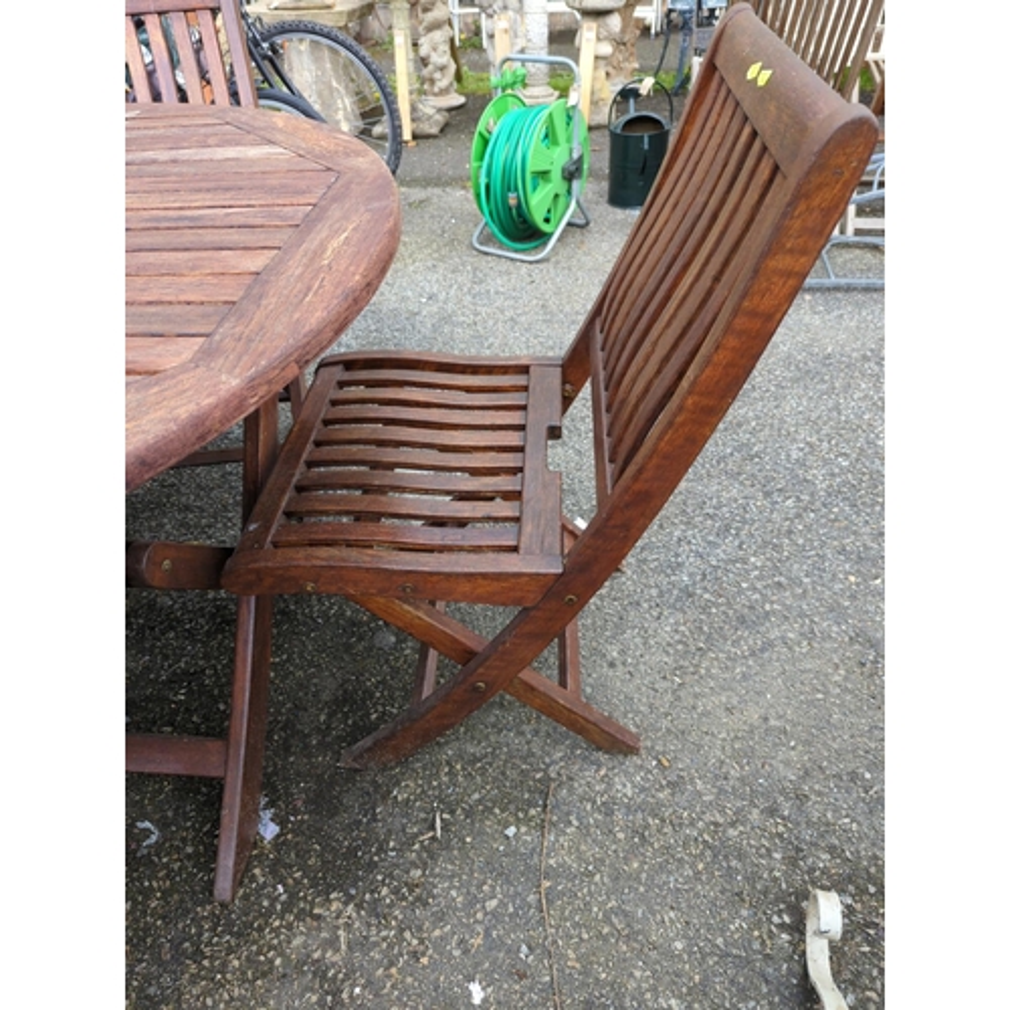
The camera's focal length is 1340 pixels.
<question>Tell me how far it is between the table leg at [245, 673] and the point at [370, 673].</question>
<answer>Around 0.31 metres.</answer>
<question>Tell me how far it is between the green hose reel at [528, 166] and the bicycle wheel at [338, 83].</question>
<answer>Around 1.51 metres.</answer>
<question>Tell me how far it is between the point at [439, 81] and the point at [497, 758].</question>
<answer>Around 3.69 metres.</answer>
